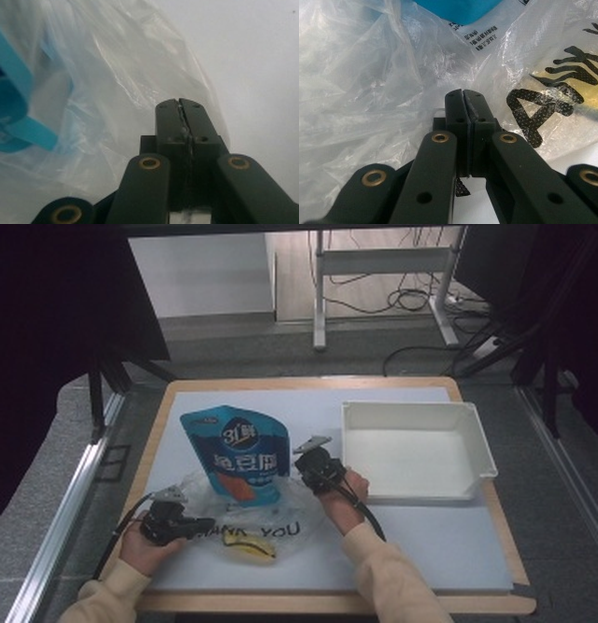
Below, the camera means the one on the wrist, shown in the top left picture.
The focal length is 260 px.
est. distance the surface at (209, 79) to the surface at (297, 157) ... 68mm.
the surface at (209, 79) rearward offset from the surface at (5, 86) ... 92mm.
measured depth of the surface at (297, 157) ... 149mm.
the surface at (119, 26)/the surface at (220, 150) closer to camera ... The surface at (220, 150).
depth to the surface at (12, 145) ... 122mm.
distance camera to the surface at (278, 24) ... 187mm.
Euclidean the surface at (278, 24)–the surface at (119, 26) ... 115mm.
